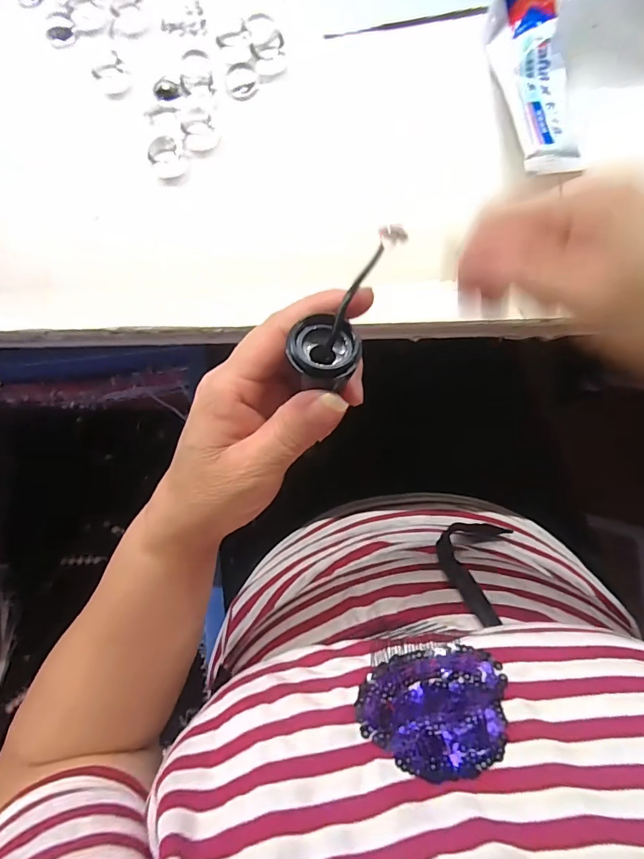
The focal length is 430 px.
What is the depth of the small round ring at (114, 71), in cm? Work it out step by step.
Opposite edges: (99, 55), (124, 96)
True span ≈ 3.0 cm
Apparent span = √((124 - 99)² + (96 - 55)²) = 48 px
Distance from the camera = focal length × true span / apparent span = 430 × 3.0 / 48 = 26.9 cm
